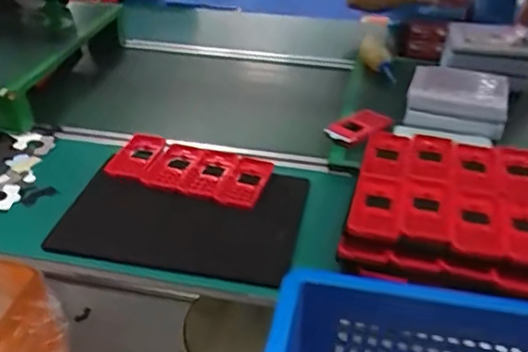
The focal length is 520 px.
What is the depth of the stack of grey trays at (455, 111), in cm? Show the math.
Edges: (406, 97), (508, 113)
Real size ~ 19.4 cm
Apparent size = sqrt((508 - 406)**2 + (113 - 97)**2) = 103 px
Depth = focal length * real size / apparent size = 520 * 19.4 / 103 = 97.9 cm
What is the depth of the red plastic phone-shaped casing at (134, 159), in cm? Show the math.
Edges: (103, 169), (165, 140)
Real size ~ 11.9 cm
Apparent size = sqrt((165 - 103)**2 + (169 - 140)**2) = 68 px
Depth = focal length * real size / apparent size = 520 * 11.9 / 68 = 91.0 cm
